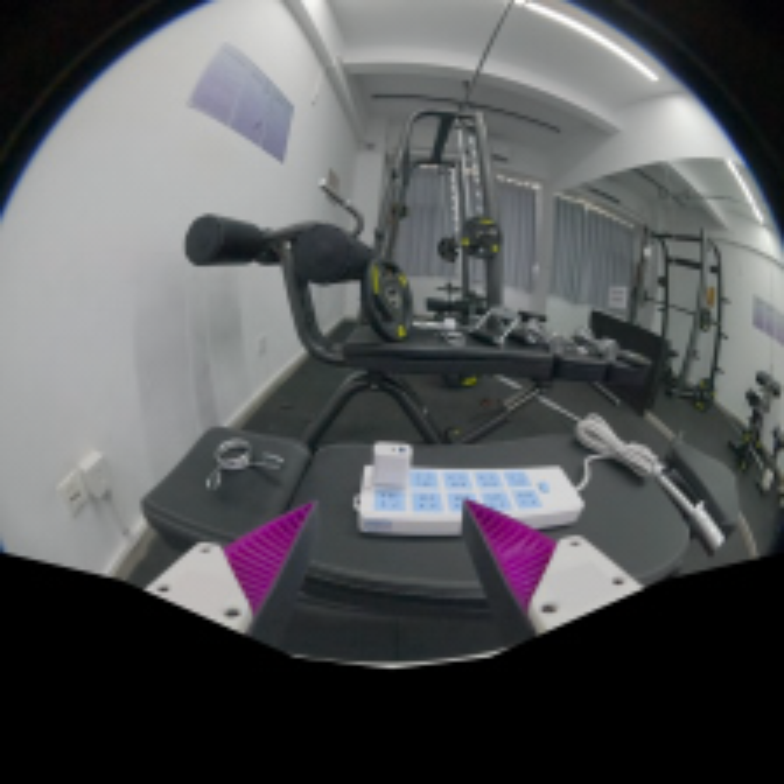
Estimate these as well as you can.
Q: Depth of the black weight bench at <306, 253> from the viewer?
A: 60.4 centimetres
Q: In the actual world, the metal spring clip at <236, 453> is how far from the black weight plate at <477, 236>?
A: 207.4 centimetres
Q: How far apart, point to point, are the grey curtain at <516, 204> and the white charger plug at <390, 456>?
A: 491.9 centimetres
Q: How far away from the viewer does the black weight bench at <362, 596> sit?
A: 26.8 centimetres
